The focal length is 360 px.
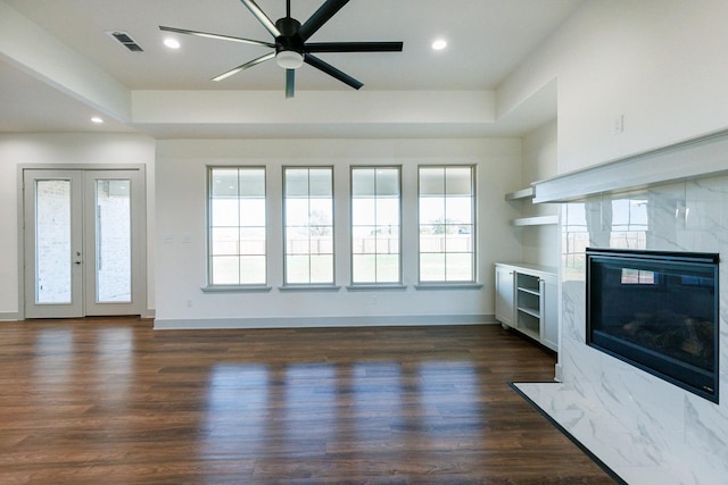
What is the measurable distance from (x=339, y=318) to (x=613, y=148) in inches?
154

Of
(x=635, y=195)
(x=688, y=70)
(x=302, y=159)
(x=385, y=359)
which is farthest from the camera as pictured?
(x=302, y=159)

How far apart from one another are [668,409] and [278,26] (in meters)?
3.54

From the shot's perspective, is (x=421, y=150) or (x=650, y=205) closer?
(x=650, y=205)

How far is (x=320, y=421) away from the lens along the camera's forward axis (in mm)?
2592

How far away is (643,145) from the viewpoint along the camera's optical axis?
7.65 feet

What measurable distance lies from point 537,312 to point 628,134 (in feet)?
7.97

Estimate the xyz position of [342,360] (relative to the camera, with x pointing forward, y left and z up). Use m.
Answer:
(3.85, 0.23, -1.28)

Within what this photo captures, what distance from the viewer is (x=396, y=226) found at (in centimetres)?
539

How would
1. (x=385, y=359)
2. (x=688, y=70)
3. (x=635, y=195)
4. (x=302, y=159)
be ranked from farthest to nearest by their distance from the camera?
1. (x=302, y=159)
2. (x=385, y=359)
3. (x=635, y=195)
4. (x=688, y=70)

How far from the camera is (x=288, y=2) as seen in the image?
2434 millimetres

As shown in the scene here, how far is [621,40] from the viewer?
98.5 inches

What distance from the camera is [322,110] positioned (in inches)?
178

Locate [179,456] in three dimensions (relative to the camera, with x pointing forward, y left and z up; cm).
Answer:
(221, 115, -133)

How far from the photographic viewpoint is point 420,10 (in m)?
2.98

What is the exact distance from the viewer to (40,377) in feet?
11.4

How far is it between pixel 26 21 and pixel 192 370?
3464mm

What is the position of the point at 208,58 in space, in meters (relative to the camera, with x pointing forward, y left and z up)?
(3.73, 1.63, 1.93)

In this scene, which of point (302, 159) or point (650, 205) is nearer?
point (650, 205)

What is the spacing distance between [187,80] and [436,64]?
2900 millimetres

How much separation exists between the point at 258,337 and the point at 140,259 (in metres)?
2.73

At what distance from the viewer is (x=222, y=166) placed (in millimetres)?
5297
